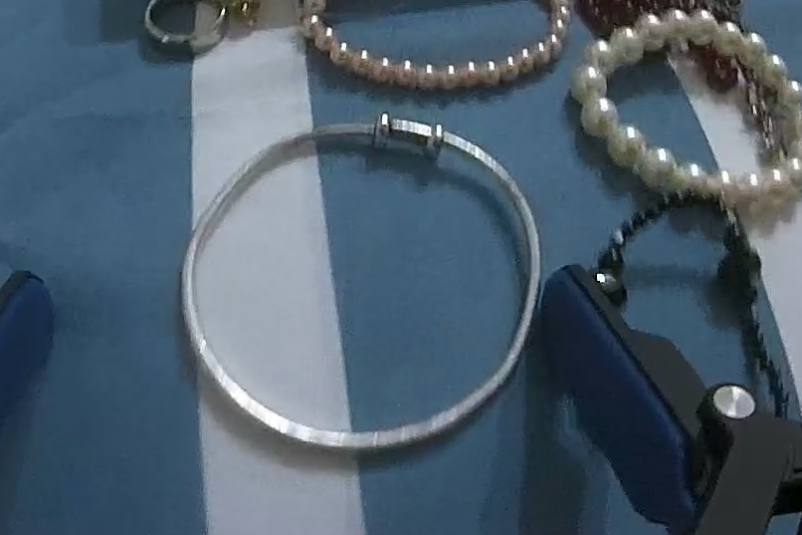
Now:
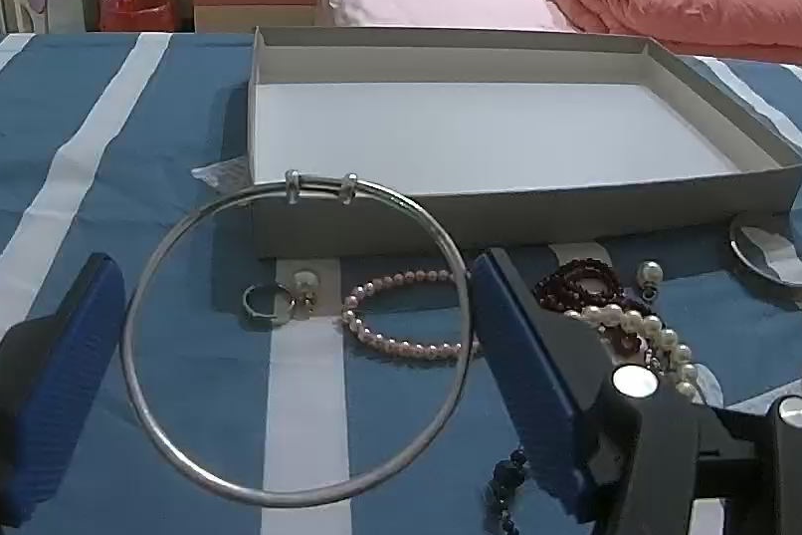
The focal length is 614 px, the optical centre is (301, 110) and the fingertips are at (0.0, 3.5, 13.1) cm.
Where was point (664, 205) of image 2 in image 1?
out of view
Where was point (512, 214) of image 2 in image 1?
out of view
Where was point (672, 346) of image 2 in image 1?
[780, 82]
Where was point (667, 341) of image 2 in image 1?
[773, 73]
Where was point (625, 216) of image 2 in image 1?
out of view
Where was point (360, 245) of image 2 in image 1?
out of view
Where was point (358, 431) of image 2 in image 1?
[339, 211]
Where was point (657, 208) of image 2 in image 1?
out of view
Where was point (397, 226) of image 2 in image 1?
out of view
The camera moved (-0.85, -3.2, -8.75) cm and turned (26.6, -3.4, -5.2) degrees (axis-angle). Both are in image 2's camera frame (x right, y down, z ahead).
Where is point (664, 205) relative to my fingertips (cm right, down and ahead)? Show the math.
Match in image 1: out of view, so can't triangulate
Estimated depth ≈ 27.3 cm
Right of the camera ≈ 18.7 cm
Down from the camera ≈ 4.9 cm
Offset = (right, down, depth) - fingertips = (18.7, 4.9, 27.3) - (0.0, 3.5, 13.1) = (18.7, 1.4, 14.2) cm
Between the fingers? no
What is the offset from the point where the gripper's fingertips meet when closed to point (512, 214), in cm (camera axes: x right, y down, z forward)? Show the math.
Match in image 1: out of view, so can't triangulate
Estimated depth ≈ 26.3 cm
Right of the camera ≈ 9.6 cm
Down from the camera ≈ 4.7 cm
Offset = (right, down, depth) - fingertips = (9.6, 4.7, 26.3) - (0.0, 3.5, 13.1) = (9.6, 1.2, 13.2) cm
Between the fingers? no
